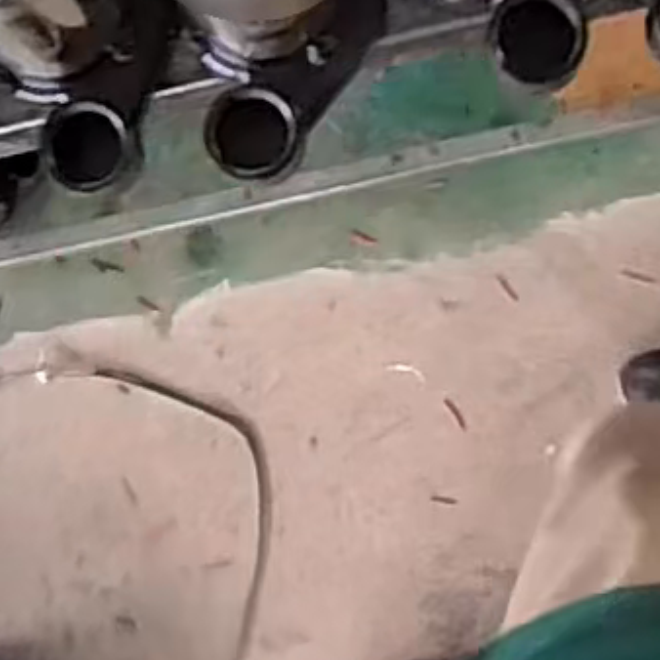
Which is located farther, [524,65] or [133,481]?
[133,481]

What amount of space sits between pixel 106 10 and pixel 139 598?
0.975 m

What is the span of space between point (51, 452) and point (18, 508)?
3.46 inches

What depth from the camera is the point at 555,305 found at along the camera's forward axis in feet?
4.811

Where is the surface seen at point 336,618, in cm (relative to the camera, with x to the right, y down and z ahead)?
(0.9, 36.2, 145.4)

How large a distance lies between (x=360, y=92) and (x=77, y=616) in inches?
29.70

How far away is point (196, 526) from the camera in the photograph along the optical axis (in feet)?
4.867

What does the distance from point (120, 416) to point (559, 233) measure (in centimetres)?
59.9

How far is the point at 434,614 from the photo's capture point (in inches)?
56.73

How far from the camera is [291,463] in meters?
1.478

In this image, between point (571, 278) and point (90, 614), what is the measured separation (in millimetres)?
747

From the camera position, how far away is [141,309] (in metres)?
1.492

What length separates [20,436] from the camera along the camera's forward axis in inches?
59.17

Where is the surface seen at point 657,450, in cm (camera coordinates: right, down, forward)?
(23.5, 8.7, 84.3)

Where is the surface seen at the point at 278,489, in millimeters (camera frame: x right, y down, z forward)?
(-66, 203, 1477)

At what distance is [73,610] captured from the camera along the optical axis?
4.892 ft

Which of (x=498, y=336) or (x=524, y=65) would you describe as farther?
(x=498, y=336)

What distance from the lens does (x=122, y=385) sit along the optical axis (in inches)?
58.39

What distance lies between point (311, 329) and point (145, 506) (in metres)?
0.312

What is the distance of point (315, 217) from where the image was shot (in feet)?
4.873

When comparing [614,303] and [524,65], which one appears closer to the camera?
[524,65]
